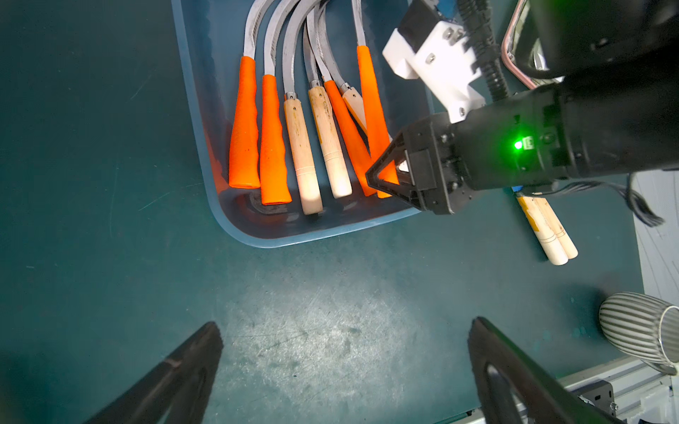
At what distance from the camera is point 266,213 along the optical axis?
0.924 ft

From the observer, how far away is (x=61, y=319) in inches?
8.77

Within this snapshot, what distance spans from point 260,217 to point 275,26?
0.734 ft

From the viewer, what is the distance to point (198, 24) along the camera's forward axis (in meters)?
0.262

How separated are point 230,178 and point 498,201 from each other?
41.0cm

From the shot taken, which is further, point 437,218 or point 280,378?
point 437,218

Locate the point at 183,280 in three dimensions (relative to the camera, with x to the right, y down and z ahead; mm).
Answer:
(-165, 73, 254)

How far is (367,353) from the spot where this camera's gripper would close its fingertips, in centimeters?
25.2

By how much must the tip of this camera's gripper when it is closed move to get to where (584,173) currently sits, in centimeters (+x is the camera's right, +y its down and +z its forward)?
(13.0, -6.7, 3.0)

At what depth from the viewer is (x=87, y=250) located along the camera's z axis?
0.761ft

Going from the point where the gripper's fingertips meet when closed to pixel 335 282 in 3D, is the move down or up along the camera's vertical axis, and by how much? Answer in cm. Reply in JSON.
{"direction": "down", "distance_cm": 3.9}

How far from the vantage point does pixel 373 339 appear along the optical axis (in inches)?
12.32

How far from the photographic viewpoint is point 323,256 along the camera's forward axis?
0.990 feet

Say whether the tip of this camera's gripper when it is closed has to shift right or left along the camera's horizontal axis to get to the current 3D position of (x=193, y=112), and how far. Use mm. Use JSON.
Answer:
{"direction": "left", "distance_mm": 124}

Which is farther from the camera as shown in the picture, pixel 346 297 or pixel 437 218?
pixel 437 218

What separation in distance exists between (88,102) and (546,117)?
389 millimetres

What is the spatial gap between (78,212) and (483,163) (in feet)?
1.187

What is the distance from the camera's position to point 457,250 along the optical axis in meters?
0.364

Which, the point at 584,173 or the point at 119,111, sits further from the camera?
the point at 119,111

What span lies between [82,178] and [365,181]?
0.297 metres

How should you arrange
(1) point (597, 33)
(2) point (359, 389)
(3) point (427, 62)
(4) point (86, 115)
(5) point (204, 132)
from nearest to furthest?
(1) point (597, 33)
(3) point (427, 62)
(5) point (204, 132)
(4) point (86, 115)
(2) point (359, 389)

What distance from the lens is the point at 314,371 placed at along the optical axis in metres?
0.288

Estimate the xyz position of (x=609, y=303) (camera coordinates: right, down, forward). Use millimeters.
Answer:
(497, 164, 432)

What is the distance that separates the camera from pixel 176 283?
0.827 ft

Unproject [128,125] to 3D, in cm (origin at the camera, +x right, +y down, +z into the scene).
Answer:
(-22.0, -8.0, 25.0)

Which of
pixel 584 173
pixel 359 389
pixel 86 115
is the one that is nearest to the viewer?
pixel 584 173

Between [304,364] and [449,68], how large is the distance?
31.6 centimetres
